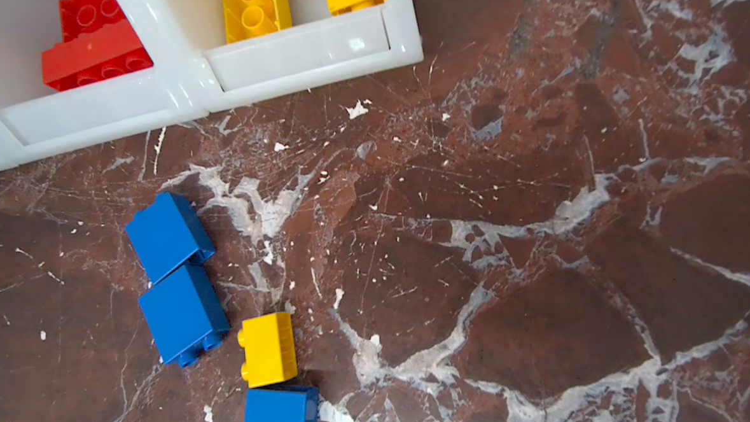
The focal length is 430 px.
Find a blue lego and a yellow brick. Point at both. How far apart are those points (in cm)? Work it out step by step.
Blue lego: at (190, 326), depth: about 22.6 cm
Yellow brick: at (266, 335), depth: about 21.9 cm
Gap across the image: about 4.3 cm
Depth gap = 22.6 - 21.9 = 0.7 cm
Straight-line distance = sqrt(gap across the image^2 + depth gap^2) = sqrt(4.3^2 + 0.7^2) = 4.4 cm
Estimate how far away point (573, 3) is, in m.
0.241
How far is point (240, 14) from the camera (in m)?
0.251
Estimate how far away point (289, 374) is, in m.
0.220
